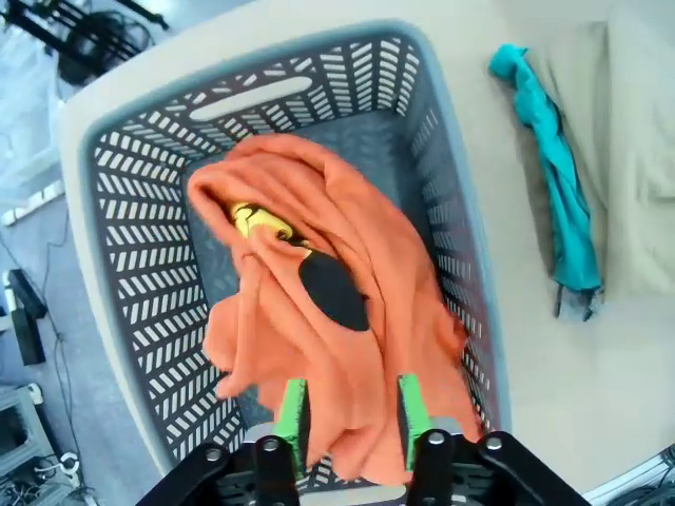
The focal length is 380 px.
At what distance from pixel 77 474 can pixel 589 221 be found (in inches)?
83.87

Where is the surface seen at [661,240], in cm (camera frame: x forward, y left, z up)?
(21.4, -23.9, 2.3)

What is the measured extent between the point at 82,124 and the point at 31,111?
1.569 meters

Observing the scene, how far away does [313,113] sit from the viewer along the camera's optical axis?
274 millimetres

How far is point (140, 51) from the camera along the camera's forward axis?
1157mm

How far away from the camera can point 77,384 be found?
1.346 metres

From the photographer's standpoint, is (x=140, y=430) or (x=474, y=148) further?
(x=140, y=430)

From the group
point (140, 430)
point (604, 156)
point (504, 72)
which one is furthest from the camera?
point (140, 430)

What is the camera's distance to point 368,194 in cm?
22.6

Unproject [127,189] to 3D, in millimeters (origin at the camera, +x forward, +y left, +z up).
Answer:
(242, 157, 60)

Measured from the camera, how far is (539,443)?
321mm

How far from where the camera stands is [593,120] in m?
0.215

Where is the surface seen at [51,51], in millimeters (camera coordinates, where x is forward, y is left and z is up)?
(1134, 1318, 996)

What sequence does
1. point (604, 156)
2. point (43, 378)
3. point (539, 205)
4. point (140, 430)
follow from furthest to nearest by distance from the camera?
point (43, 378) > point (140, 430) > point (539, 205) > point (604, 156)

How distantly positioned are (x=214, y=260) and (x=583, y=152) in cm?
31.7

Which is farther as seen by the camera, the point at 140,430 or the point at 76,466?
the point at 76,466

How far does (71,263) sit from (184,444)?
1472 mm

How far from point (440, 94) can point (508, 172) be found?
0.150 meters

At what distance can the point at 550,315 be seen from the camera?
305mm

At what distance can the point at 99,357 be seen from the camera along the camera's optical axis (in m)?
1.317

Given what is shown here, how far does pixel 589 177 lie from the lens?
238mm

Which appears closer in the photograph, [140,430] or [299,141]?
[299,141]

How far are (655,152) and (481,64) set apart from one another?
0.165 metres
